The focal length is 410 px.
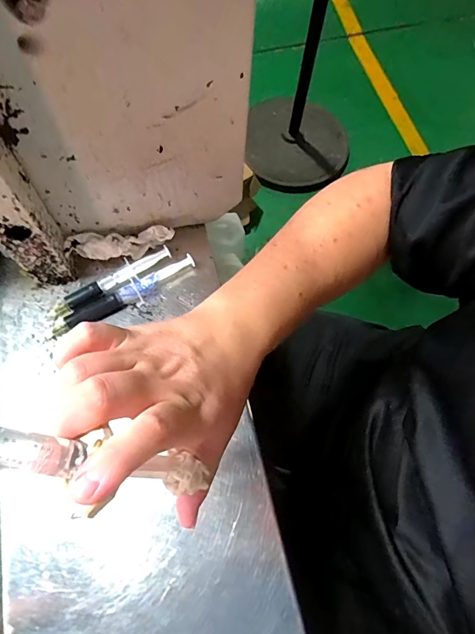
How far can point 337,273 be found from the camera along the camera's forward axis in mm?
317

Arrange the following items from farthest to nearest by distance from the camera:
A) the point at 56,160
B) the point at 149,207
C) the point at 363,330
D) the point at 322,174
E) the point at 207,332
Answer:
the point at 322,174 > the point at 363,330 > the point at 149,207 > the point at 56,160 > the point at 207,332

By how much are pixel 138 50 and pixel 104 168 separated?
11.6 centimetres

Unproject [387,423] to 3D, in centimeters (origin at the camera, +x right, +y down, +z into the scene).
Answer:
(14.3, 10.1, 38.7)

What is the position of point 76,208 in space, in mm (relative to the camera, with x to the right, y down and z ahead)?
(-163, -109, 411)

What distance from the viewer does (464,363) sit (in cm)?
29.0

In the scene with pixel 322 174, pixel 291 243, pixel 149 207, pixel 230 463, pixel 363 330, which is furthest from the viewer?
pixel 322 174

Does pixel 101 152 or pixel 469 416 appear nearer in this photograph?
pixel 469 416

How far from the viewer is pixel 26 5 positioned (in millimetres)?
240

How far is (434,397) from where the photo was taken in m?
0.317

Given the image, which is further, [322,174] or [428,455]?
[322,174]

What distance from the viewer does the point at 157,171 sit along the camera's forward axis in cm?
39.0

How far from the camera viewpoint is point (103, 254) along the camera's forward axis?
1.469 ft

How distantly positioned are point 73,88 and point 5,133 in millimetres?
66

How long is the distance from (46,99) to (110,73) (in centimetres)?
5.2

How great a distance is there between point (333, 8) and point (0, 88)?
2490 millimetres

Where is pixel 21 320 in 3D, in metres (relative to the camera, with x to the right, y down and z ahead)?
(-0.230, 0.004, 0.433)

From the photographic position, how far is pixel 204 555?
13.93 inches

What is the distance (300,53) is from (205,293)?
203.8 centimetres

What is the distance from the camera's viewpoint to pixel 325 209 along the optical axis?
326mm

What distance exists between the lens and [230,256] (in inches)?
42.58

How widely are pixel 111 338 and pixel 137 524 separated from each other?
21.1cm
